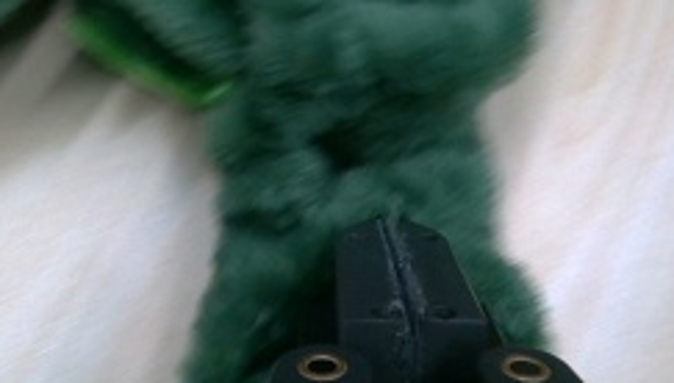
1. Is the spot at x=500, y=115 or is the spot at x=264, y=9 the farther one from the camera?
The spot at x=500, y=115.
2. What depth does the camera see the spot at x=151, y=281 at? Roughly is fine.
Approx. 114 millimetres.
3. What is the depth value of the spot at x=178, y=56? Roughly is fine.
Approx. 102 millimetres.
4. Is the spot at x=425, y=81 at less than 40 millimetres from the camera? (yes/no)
No.
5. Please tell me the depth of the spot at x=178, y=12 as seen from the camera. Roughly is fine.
Approx. 97 millimetres.
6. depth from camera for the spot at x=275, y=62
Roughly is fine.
Approx. 97 millimetres.
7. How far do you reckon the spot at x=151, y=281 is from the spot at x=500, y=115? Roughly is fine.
Approx. 82 millimetres.
